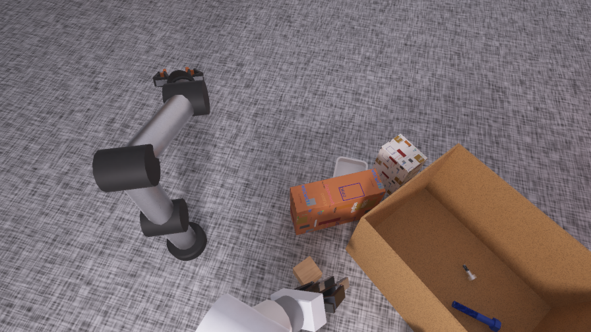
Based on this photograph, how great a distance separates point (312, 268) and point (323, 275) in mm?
58

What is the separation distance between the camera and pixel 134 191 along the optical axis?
532 millimetres

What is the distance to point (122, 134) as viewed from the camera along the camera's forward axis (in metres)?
0.996

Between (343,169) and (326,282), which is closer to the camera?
(326,282)

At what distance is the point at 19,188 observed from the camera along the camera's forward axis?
89.9 cm

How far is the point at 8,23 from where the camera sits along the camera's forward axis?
1.263 meters

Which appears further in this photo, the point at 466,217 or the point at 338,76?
the point at 338,76

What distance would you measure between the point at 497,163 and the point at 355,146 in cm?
42.2

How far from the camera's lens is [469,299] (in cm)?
76.0

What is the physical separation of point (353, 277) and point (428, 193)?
0.324 m

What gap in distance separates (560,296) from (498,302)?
0.400 ft

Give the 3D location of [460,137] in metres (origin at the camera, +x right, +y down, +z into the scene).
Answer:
(0.518, -0.090, 1.004)

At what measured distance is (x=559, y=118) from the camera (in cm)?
104.6

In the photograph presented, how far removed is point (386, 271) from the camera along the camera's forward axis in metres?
0.668

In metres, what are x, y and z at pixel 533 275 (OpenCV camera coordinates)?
(0.553, 0.253, 0.743)

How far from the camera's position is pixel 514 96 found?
3.589ft

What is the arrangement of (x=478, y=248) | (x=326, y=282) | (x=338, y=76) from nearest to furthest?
(x=326, y=282)
(x=478, y=248)
(x=338, y=76)

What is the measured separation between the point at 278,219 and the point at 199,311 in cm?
28.8

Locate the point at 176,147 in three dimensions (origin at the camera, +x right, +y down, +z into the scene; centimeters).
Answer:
(-36.2, -5.7, 97.5)

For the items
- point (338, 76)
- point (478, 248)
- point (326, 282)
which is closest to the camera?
point (326, 282)

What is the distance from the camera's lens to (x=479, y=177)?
722 mm

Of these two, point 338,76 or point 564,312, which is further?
point 338,76

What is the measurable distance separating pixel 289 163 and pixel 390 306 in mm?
459
